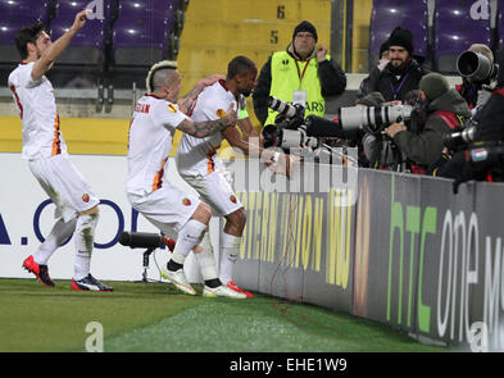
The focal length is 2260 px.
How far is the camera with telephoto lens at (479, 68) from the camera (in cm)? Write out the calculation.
Edge pixels: (457, 60), (496, 73)
True size ≈ 28.9 cm
Size in pixels = sqrt((496 - 457)^2 + (73 - 60)^2) = 41 px
Depth = focal length * true size / size in pixels = 2260 * 28.9 / 41 = 1593.0 cm
